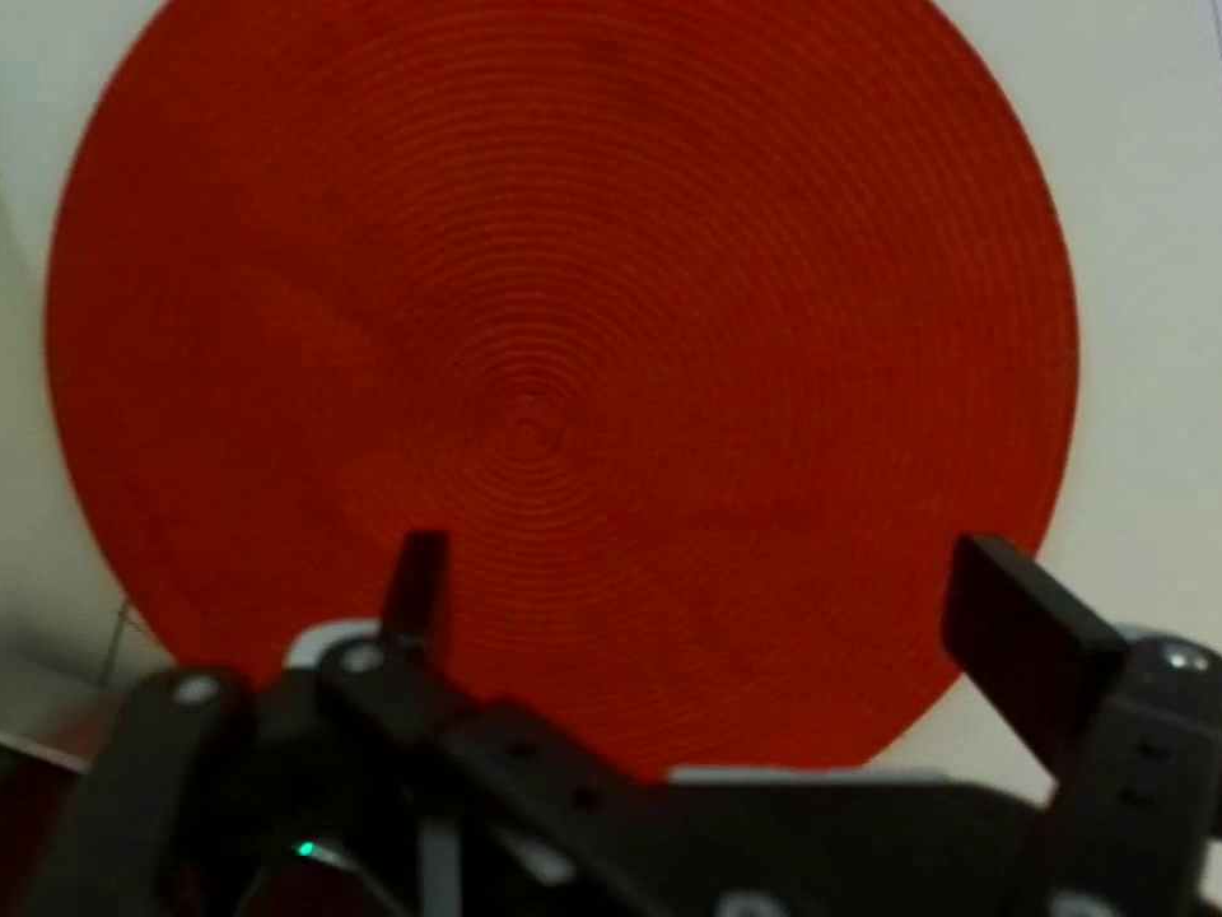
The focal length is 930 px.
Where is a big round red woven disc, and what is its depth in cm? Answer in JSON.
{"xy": [539, 320], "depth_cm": 33.2}
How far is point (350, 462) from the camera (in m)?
0.358
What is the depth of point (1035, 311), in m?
0.310
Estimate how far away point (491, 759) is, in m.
0.089
